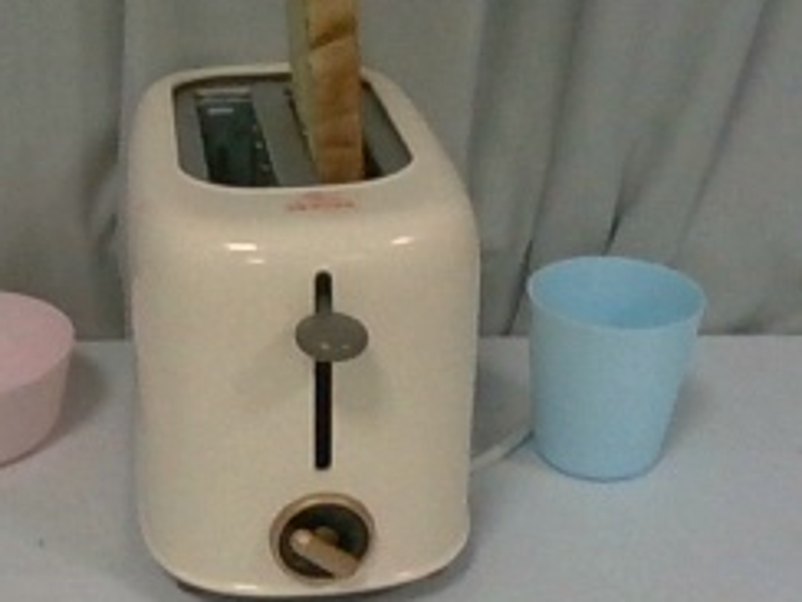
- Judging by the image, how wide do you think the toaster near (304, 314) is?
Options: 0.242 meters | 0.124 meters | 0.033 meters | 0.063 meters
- 0.124 meters
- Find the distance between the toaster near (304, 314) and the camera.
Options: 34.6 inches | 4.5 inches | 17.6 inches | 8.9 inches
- 17.6 inches
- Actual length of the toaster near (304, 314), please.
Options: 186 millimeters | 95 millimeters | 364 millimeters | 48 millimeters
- 186 millimeters
